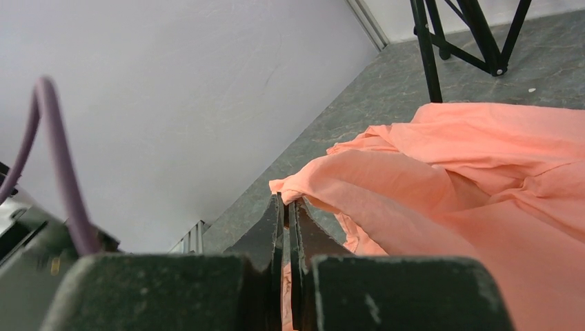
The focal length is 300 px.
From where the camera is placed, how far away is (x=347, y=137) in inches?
23.47

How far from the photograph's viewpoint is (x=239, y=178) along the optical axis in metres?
0.844

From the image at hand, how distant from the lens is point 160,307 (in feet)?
0.101

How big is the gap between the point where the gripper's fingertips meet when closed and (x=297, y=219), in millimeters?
44

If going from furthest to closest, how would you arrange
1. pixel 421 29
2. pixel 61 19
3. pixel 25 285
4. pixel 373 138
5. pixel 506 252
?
pixel 61 19
pixel 373 138
pixel 421 29
pixel 506 252
pixel 25 285

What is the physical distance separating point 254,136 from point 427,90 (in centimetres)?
46.1

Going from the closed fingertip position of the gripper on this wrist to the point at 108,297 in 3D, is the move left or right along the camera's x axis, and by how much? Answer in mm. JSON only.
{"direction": "left", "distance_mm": 18}

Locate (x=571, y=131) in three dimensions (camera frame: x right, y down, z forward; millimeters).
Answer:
(228, -29, 241)

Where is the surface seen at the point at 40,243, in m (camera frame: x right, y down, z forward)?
(-0.151, 0.046, 0.177)

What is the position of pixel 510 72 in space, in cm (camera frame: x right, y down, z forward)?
(30.2, -13.1, 40.8)

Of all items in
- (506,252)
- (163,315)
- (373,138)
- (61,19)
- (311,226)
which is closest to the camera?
(163,315)

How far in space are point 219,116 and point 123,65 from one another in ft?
0.807

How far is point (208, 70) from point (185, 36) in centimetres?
9.3

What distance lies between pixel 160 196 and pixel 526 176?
773 millimetres

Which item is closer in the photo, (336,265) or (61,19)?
(336,265)

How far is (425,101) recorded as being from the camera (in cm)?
49.5

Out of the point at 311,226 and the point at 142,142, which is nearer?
the point at 311,226

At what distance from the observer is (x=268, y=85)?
800 mm

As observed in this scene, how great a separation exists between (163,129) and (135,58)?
0.174m

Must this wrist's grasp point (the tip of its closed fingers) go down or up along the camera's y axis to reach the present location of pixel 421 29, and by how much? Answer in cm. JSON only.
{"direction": "up", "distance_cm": 16.9}

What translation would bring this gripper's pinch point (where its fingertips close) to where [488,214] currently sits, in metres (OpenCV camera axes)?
(0.175, 0.026, 0.110)

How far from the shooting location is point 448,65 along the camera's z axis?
523 mm

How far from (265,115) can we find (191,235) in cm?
38.7

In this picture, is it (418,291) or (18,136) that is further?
(18,136)

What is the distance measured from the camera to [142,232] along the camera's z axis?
2.640 feet

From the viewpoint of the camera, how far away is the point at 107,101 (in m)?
0.696

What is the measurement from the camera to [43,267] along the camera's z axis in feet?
0.558
